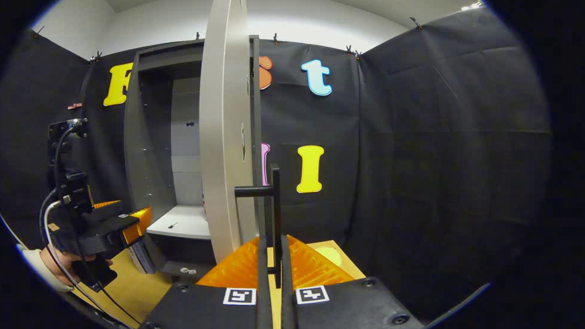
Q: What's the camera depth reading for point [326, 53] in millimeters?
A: 931 millimetres
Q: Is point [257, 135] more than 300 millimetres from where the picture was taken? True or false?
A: true
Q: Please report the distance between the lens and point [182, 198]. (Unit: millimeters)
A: 561 millimetres
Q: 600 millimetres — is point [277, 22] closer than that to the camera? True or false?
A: false
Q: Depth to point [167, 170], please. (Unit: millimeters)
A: 509 millimetres
